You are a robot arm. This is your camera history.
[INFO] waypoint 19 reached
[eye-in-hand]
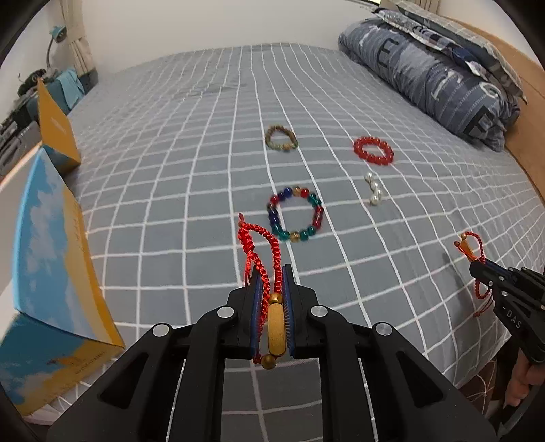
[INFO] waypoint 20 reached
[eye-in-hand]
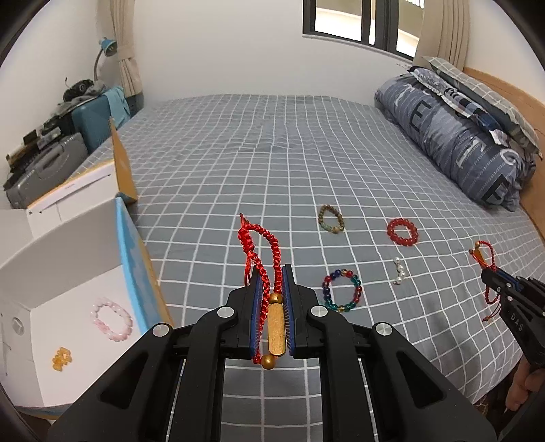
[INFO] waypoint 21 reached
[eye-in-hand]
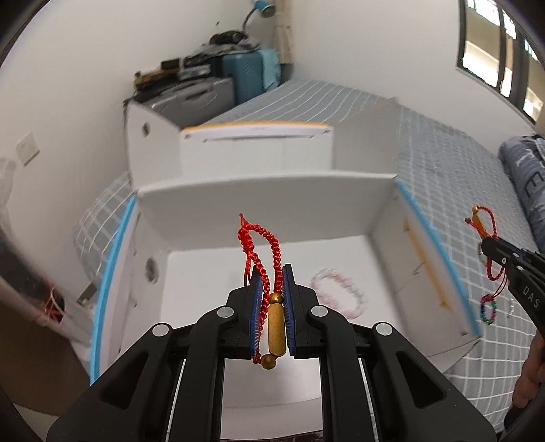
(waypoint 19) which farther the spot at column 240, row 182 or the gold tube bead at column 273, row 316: The spot at column 240, row 182.
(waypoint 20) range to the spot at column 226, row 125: 79.0 cm.
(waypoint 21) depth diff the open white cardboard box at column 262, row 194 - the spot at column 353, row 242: -7.6 cm.
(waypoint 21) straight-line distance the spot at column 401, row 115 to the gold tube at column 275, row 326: 115.1 cm.
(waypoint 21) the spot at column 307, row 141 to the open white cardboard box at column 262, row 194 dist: 26.7 cm.
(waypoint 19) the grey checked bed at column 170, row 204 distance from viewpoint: 22.1 cm.
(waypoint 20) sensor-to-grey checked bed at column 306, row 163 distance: 56.3 cm.
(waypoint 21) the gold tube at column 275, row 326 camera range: 8.9 cm.
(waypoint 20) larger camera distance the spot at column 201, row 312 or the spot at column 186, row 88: The spot at column 186, row 88.
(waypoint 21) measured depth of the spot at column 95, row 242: 30.2 cm.
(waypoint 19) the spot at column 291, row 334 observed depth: 6.9 cm.
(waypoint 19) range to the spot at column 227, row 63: 68.1 cm.
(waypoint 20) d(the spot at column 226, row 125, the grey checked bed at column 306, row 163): 43.8 cm.
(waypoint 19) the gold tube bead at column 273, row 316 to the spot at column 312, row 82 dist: 71.0 cm.
